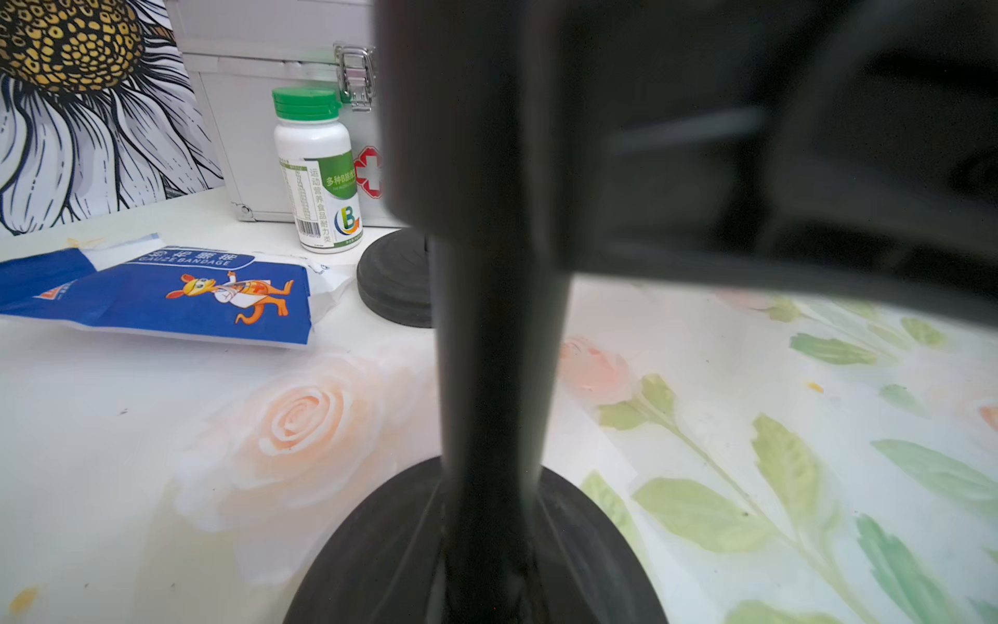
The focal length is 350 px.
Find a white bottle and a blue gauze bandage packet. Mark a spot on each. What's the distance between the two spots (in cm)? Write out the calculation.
White bottle: pixel (310, 135), depth ≈ 24.3 cm
Blue gauze bandage packet: pixel (140, 287), depth ≈ 18.1 cm
Difference in the image plane ≈ 11.6 cm
Depth difference = 24.3 - 18.1 = 6.2 cm
Straight-line distance = √(difference in the image plane² + depth difference²) = √(11.6² + 6.2²) = 13.2 cm
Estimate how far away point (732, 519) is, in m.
0.143
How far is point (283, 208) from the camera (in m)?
0.317
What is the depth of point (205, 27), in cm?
24.5
